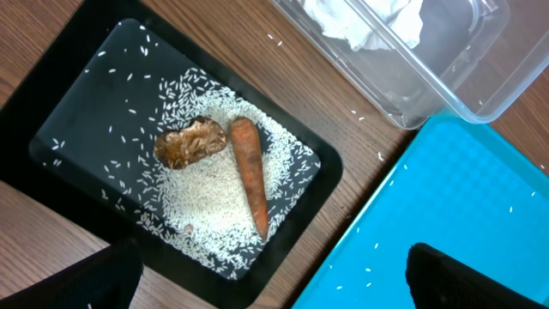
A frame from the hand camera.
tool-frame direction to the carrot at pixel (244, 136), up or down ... down
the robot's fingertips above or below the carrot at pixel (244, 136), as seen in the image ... below
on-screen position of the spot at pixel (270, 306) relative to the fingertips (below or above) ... below
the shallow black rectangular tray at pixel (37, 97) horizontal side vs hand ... left
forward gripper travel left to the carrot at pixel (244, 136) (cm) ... 17.2
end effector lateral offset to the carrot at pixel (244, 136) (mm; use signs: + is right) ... -28
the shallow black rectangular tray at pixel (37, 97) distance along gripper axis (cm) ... 16.6
